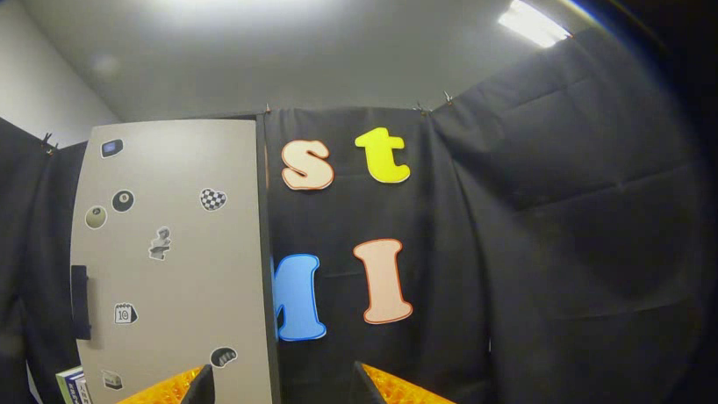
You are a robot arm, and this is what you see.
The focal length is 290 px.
1. Straight-line distance, the spot at (457, 207) to the spot at (417, 373)? Measure in cm. Roughly is fine. Reply in plain English.
Best guess: 64 centimetres.
2. Say the depth of the spot at (384, 255). Measure in cm. Roughly is fine. Reply in plain English.
The camera is 90 centimetres from the spot at (384, 255).
3. Tell me the distance between the spot at (384, 255) and the spot at (363, 215). Measure in cm. Roughly is fine. Reply in plain English.
16 centimetres or so.
4. How far away from the viewer does the spot at (457, 207) sit? Measure in cm. Roughly is fine. Reply in plain English.
96 centimetres, roughly.
5. What distance separates the spot at (293, 261) from the camera? Measure in cm. Roughly is fine. Reply in plain English.
Its depth is about 83 centimetres.
6. What's the distance to the spot at (363, 215) from the camera position? Measure in cm. Roughly is fine. Reply in plain English.
It's roughly 94 centimetres from the lens.
7. At what distance from the camera does the spot at (382, 103) appear? Measure in cm. Roughly is fine. Reply in plain English.
The camera is 228 centimetres from the spot at (382, 103).
